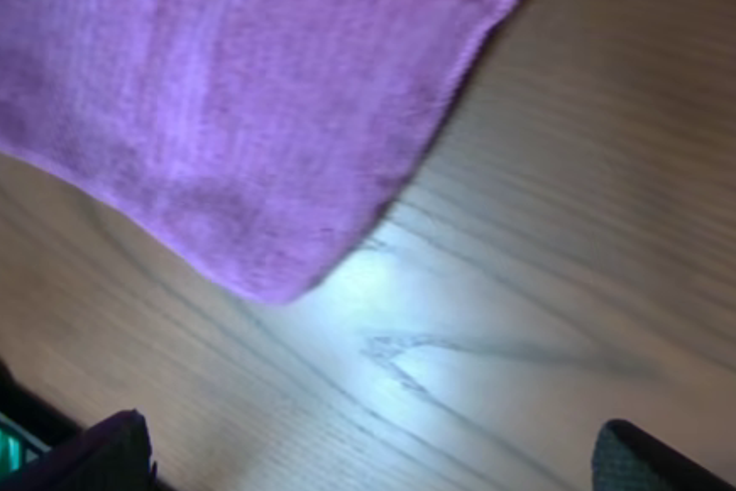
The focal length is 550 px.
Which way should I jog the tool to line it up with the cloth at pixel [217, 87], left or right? left
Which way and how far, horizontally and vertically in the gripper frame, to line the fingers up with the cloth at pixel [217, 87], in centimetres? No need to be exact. left 7 cm, up 4 cm
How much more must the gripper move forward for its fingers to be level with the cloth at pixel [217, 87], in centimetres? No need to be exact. roughly 18 cm
